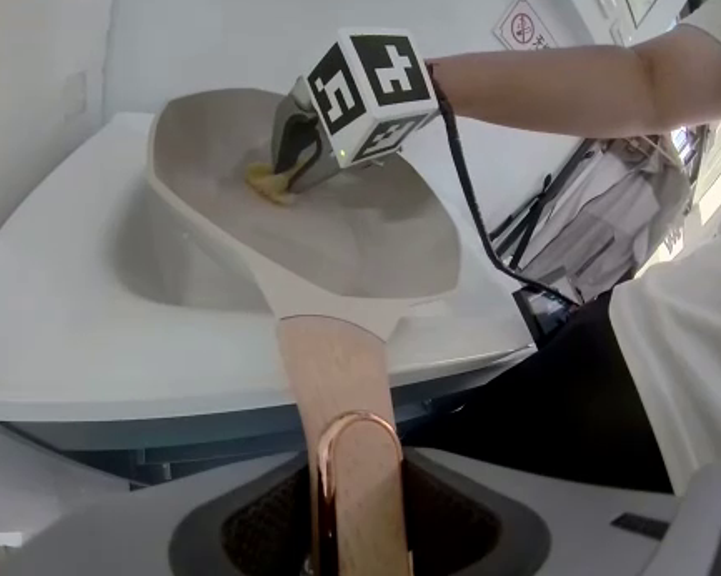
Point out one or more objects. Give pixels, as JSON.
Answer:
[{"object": "pan", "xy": [322, 237]}]

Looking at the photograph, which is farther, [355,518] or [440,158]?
[440,158]

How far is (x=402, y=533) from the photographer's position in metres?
0.071

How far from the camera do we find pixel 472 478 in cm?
6.4

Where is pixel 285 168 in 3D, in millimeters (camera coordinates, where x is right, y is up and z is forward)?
(-91, 148, 293)

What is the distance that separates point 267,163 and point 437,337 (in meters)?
0.285

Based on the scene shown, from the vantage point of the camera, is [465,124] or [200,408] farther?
[465,124]

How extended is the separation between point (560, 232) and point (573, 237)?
0.056 m

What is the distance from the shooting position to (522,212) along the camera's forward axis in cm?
67.8

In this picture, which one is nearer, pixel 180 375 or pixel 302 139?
pixel 180 375

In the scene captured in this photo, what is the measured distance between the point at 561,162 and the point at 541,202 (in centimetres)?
13.3

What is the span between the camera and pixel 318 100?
17.4cm

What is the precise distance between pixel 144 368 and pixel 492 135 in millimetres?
708

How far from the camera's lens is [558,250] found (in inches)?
29.94

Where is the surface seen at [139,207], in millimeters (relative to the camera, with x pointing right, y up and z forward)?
(-176, 71, 161)

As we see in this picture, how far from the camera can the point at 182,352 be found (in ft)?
0.338

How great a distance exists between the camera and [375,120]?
14.6cm

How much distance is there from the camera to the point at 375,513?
0.242ft
